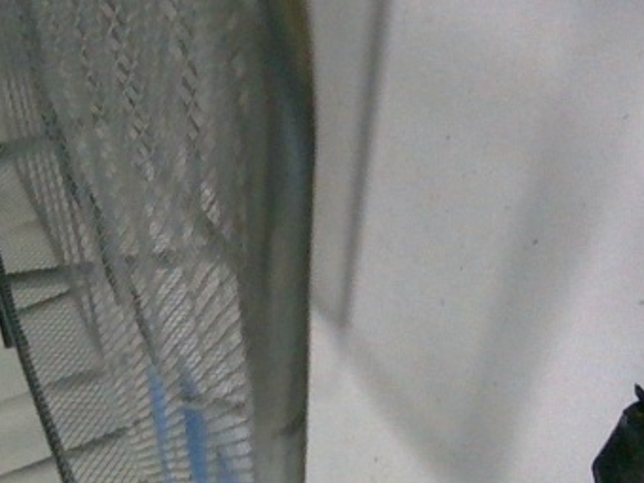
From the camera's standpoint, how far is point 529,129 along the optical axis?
0.639 ft

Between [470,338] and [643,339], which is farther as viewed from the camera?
[470,338]

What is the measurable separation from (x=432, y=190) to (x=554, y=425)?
0.077 m

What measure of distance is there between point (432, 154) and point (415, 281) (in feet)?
0.163

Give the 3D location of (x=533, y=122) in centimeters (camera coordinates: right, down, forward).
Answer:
(5.1, -2.9, 19.4)

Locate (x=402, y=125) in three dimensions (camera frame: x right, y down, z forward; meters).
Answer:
(0.025, -0.036, 0.247)

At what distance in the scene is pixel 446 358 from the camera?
0.261 meters

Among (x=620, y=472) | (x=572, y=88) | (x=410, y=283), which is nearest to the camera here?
(x=620, y=472)

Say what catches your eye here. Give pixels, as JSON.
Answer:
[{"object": "rack", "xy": [169, 180]}]

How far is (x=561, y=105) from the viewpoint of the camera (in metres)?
0.183

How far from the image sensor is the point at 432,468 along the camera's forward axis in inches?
11.49

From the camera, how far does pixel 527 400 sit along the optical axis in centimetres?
22.6

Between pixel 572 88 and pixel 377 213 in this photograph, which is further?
pixel 377 213

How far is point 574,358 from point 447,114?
0.075 meters

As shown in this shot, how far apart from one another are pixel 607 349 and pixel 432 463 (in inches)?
4.65

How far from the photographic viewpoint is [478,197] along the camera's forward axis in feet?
0.726

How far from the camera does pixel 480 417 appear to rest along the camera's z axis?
251mm

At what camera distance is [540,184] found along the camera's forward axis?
0.645ft
